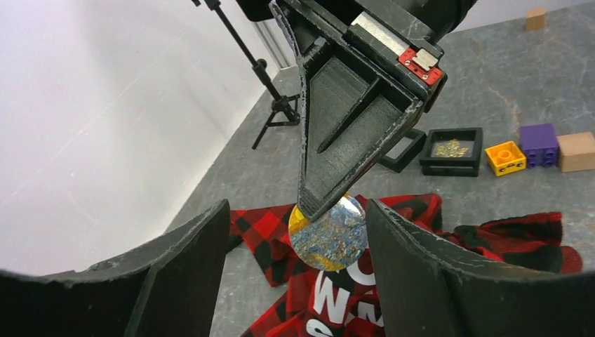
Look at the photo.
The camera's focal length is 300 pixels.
Exercise: find the lateral displacement from the fingertips to the round badge @ <329, 240>.

Roughly 17 mm to the right.

Exercise: find the lateral displacement from the fingertips to the garment @ <327, 305>.

Roughly 22 mm to the right.

